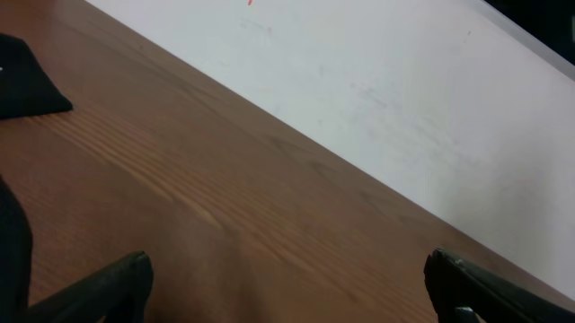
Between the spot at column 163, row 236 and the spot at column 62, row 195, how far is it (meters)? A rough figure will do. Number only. 0.09
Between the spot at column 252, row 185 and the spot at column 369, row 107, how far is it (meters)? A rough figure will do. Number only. 0.31
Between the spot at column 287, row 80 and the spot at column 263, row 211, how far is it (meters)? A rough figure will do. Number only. 0.31
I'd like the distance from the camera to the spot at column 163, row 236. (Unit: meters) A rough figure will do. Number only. 0.27
